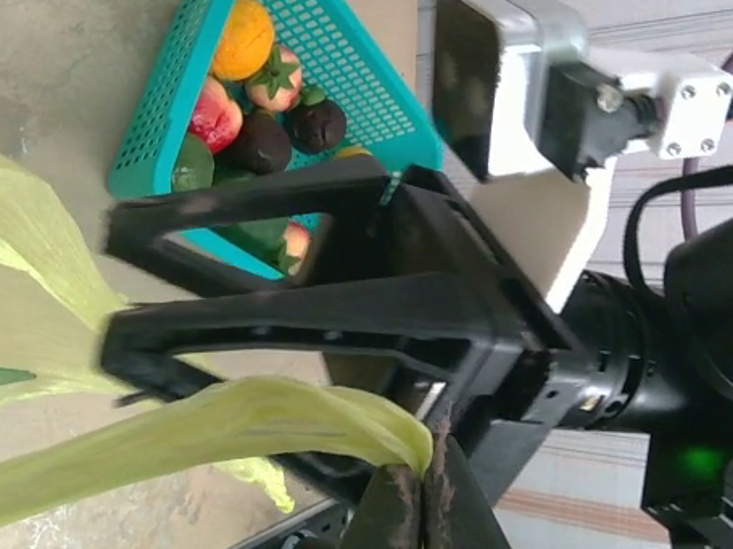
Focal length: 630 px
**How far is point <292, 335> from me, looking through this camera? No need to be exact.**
Roughly 0.13 m.

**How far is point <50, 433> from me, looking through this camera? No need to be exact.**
Roughly 0.45 m.

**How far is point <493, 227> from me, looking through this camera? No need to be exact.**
Roughly 0.18 m.

